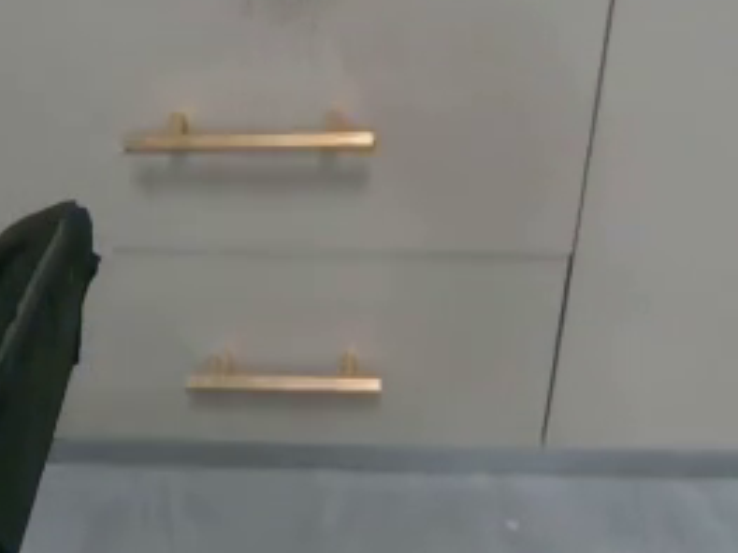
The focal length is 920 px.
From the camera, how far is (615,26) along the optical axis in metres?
0.534

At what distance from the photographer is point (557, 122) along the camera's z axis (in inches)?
22.87

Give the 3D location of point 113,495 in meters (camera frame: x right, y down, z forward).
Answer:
(-0.242, 0.208, 0.868)

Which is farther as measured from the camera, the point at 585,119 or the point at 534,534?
the point at 534,534

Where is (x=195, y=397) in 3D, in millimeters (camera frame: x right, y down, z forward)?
(-151, 105, 795)

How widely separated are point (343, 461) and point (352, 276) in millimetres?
271

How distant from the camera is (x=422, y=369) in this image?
756mm

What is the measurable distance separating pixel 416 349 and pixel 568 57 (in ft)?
0.928

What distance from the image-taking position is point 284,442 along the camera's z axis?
0.853 meters

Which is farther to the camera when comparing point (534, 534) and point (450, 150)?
point (534, 534)

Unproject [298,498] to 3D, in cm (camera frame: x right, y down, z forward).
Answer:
(-6.5, 20.8, 85.8)

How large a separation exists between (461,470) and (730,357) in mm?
273

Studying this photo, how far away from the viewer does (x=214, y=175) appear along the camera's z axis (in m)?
0.613

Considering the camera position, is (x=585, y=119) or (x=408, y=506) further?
(x=408, y=506)

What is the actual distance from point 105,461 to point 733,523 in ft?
1.959

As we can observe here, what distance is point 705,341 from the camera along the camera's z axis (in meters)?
0.735

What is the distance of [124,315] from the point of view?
714mm

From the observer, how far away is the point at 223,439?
2.781 ft

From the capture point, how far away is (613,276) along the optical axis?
681mm

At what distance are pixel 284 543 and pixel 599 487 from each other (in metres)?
0.298

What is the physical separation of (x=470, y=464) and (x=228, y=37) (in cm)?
50.1
